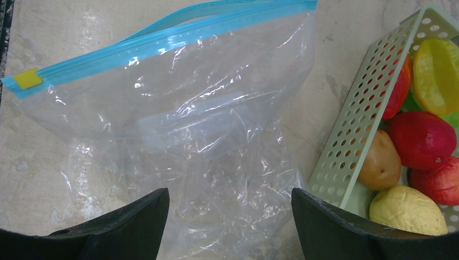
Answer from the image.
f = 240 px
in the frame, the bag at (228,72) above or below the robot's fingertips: Above
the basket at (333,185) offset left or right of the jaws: Right: 0.107 m
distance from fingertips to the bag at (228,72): 0.094 m
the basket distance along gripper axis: 0.059 m
